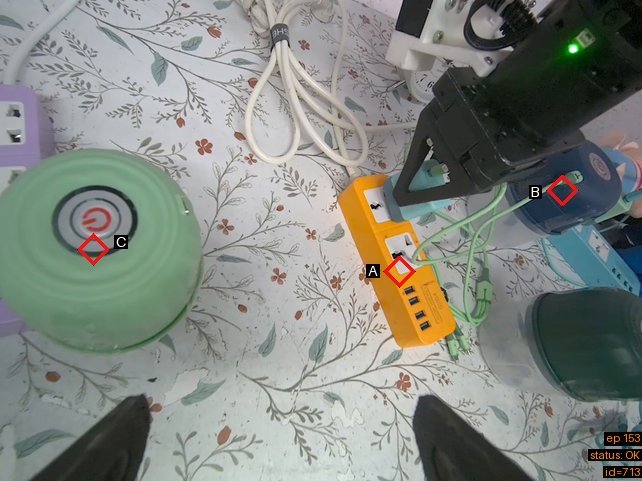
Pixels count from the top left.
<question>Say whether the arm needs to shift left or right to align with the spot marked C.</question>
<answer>left</answer>
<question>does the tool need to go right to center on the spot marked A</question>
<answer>Yes.</answer>
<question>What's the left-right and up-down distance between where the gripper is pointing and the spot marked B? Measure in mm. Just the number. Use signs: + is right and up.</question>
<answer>[269, 10]</answer>
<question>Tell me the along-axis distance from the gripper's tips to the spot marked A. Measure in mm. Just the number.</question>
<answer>161</answer>
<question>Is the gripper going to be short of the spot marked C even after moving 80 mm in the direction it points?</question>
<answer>No.</answer>
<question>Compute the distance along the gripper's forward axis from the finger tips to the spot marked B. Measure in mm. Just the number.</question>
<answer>210</answer>
